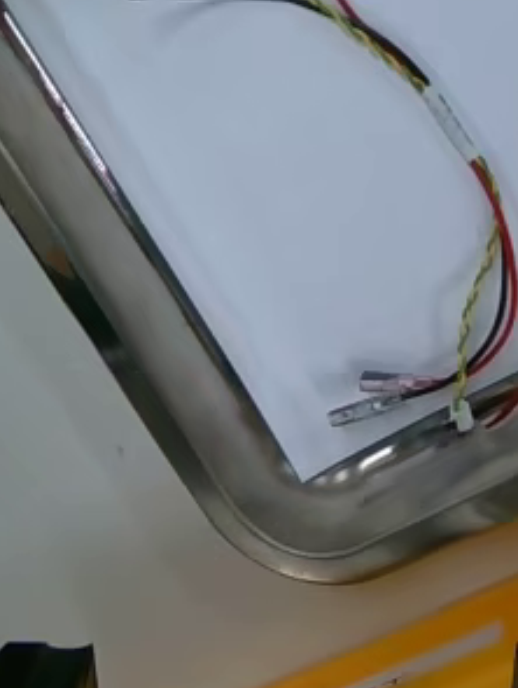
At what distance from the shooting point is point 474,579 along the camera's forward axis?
30.1cm

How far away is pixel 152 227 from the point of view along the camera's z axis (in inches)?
11.44

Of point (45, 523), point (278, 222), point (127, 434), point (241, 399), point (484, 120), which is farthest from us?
point (45, 523)

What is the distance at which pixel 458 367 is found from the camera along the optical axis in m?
0.274

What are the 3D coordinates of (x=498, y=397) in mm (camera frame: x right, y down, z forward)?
(71, 15, 273)

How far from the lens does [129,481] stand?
33.0 centimetres

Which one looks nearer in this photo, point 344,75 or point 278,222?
point 344,75

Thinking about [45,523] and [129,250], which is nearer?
[129,250]

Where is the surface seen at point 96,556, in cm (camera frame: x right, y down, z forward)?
(-5.8, 7.5, 34.5)

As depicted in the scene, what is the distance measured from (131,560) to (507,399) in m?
0.149

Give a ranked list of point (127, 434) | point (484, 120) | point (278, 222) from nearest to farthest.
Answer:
point (484, 120), point (278, 222), point (127, 434)

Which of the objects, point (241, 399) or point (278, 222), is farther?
point (241, 399)

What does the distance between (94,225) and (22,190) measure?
0.024 metres

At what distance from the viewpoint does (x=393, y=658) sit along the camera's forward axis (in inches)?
11.58

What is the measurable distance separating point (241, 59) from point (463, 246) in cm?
8.5

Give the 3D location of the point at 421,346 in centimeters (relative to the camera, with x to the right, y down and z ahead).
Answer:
(4.9, 0.0, 27.7)

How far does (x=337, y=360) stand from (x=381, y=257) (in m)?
0.036

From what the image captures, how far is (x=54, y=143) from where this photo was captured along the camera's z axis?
0.279m

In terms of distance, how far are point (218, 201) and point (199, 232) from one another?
12mm

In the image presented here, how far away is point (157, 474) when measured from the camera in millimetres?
326

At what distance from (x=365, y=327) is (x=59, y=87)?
121 mm

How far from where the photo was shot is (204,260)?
0.948 feet

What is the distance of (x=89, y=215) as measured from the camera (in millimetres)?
279
